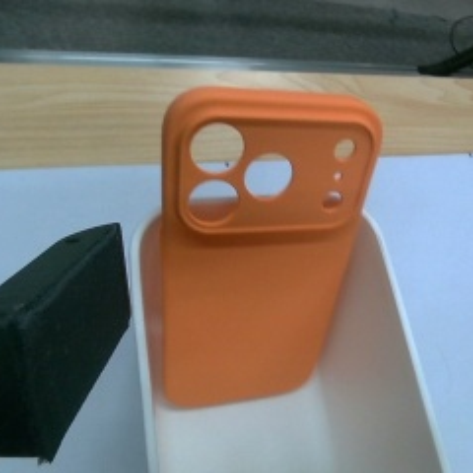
Would you mind estimating how wide the orange phone case at (255, 251) is? Around 7.5 centimeters across.
What's the depth of the orange phone case at (255, 251) in this frame? The camera is 16.3 centimeters from the orange phone case at (255, 251).
